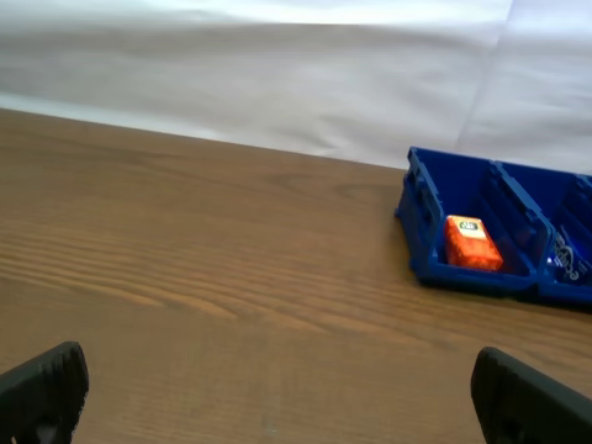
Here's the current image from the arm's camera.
pixel <54, 200> depth value	42 cm
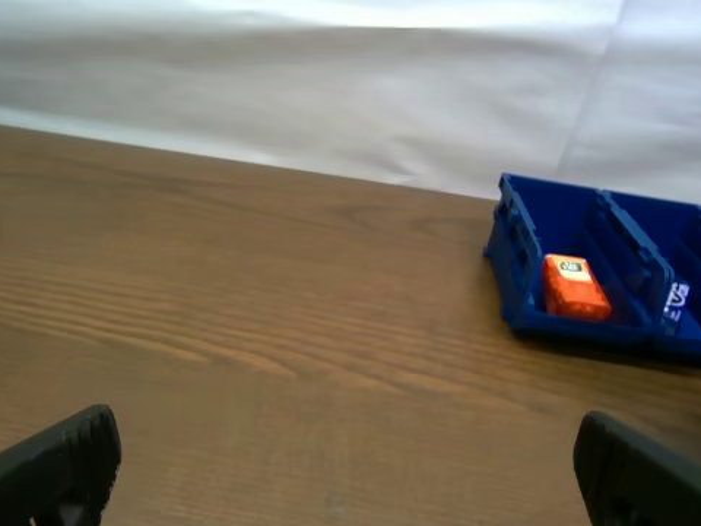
pixel <487, 439> depth value	30 cm
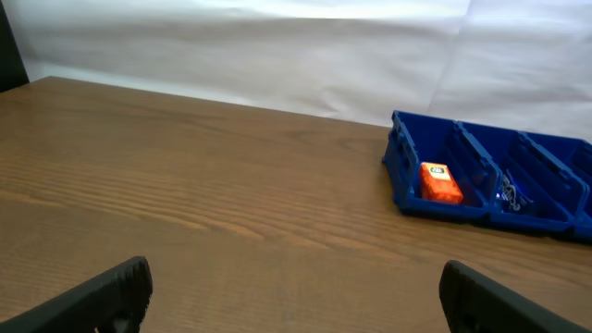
pixel <479, 249> depth value	35 cm
